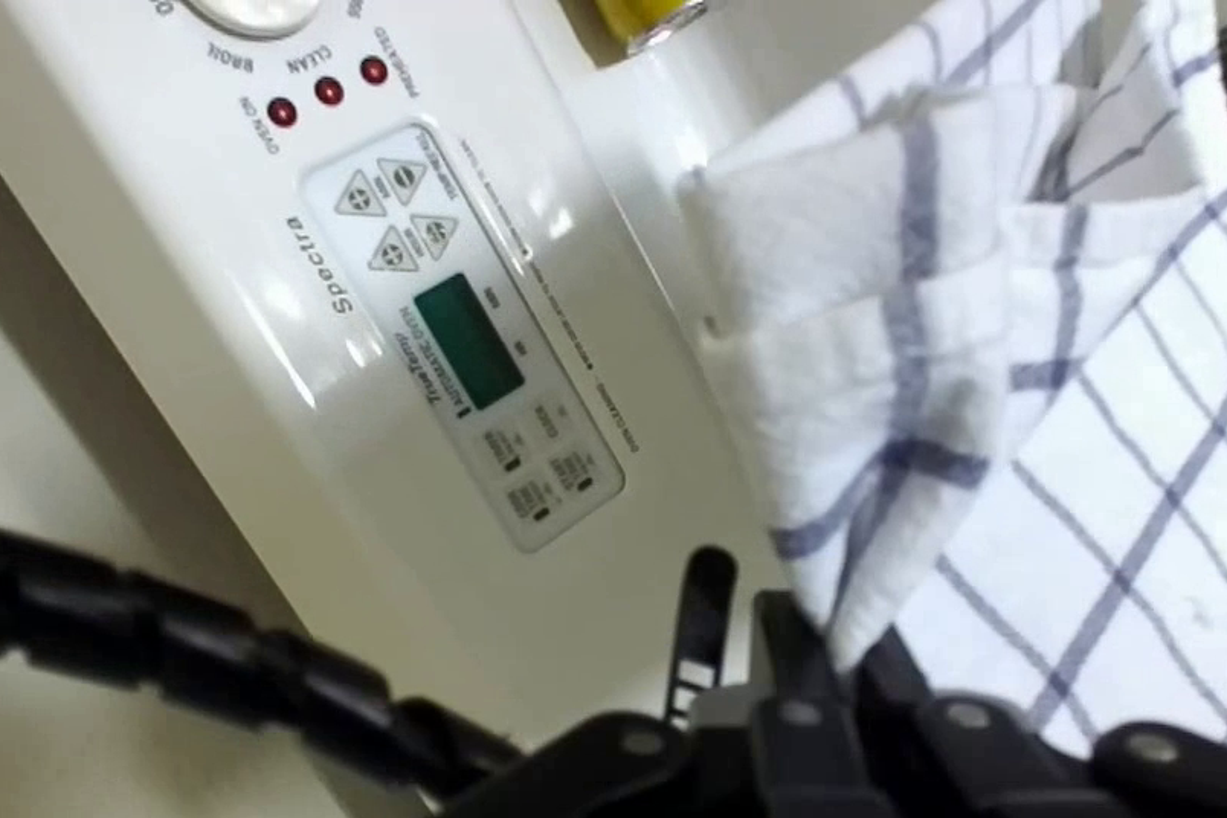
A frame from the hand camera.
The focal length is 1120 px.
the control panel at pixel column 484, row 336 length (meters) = 0.146
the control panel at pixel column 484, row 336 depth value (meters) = 0.393
